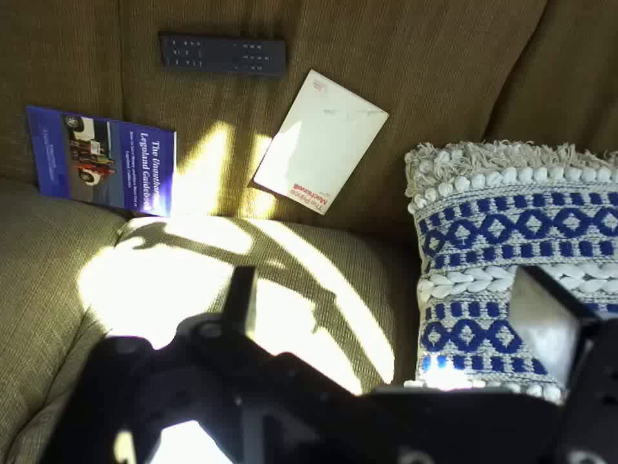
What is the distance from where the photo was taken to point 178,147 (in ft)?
2.37

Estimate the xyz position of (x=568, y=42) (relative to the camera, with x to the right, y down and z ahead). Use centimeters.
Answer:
(32.1, -23.5, 59.8)

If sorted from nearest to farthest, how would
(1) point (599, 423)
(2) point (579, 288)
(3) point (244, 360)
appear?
(1) point (599, 423), (3) point (244, 360), (2) point (579, 288)

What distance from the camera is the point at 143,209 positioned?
780 millimetres

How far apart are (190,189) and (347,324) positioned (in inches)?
13.32

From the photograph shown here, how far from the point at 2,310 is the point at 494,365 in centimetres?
60.5

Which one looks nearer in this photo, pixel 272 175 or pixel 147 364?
pixel 147 364

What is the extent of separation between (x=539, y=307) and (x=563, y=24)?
0.58 m

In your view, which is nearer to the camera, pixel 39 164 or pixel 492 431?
pixel 492 431

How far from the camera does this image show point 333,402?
0.274 feet

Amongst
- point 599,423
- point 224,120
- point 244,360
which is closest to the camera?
point 599,423

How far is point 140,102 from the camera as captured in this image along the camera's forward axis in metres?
0.69

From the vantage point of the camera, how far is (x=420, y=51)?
0.61 meters

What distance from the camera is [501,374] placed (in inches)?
20.54

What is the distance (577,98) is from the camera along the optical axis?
62.9cm

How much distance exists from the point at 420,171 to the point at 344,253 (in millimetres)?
161

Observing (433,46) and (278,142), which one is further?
(278,142)

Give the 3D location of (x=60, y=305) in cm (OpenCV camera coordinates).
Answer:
(-34.6, 10.2, 64.4)

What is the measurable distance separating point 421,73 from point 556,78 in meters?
0.17

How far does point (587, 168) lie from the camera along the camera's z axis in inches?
23.27

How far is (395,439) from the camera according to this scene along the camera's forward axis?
73 millimetres

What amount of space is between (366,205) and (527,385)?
33.8cm

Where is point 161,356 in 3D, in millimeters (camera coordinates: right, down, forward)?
(-35, 29, 111)
